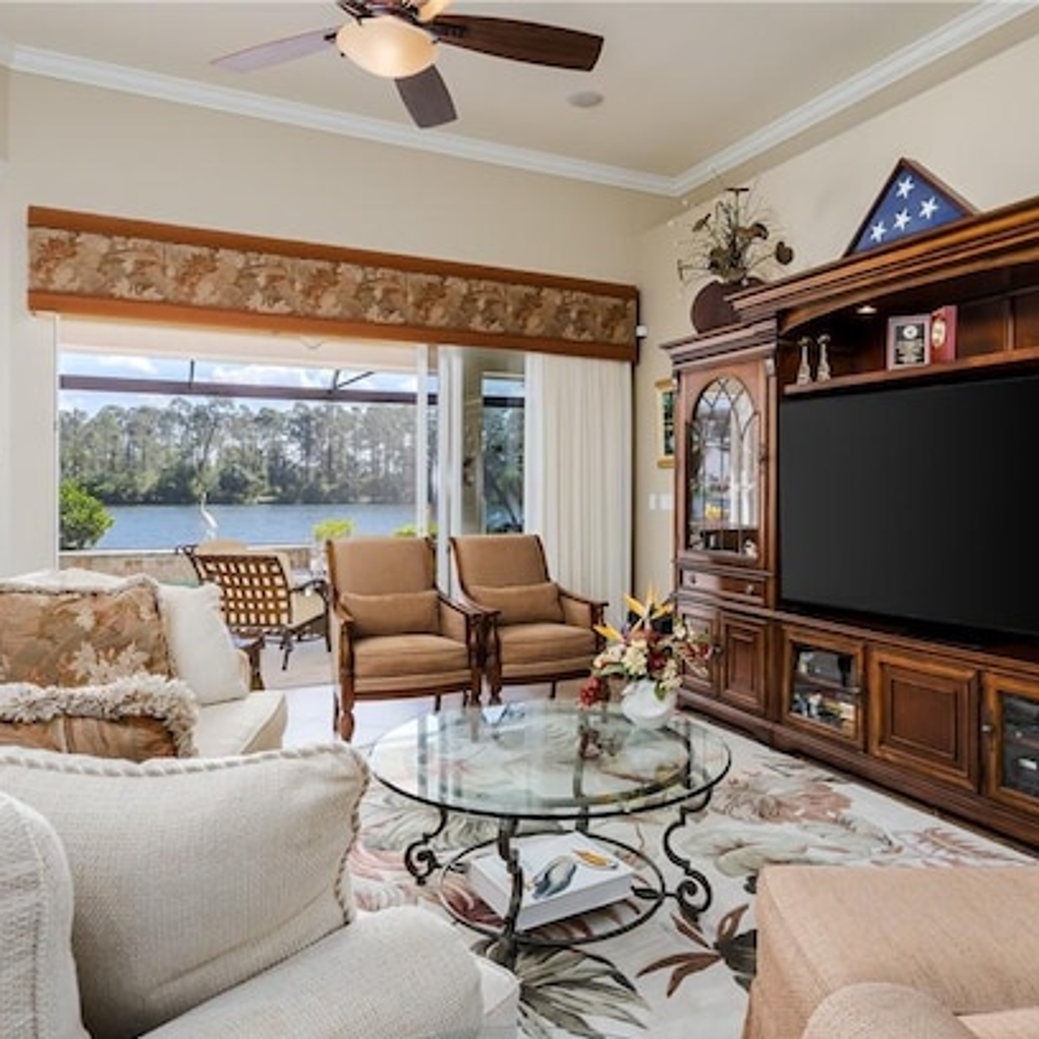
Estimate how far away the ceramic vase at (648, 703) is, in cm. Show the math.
Edge pixels: (619, 703), (676, 702)
True size: about 18.9 cm
Size in the image = sqrt((676 - 619)^2 + (703 - 702)^2) = 57 px
Focal length: about 850 px
Depth = focal length * true size / size in the image = 850 * 18.9 / 57 = 281.8 cm
